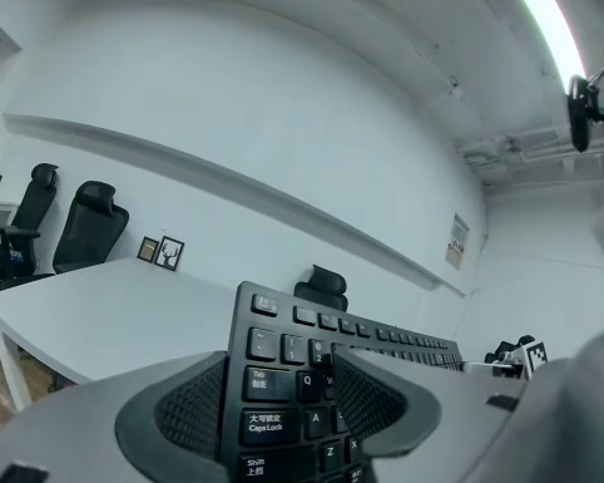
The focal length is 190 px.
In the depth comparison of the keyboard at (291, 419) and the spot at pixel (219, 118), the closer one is the keyboard at (291, 419).
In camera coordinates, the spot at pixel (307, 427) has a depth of 70 mm.
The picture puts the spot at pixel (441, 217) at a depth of 1229 mm.
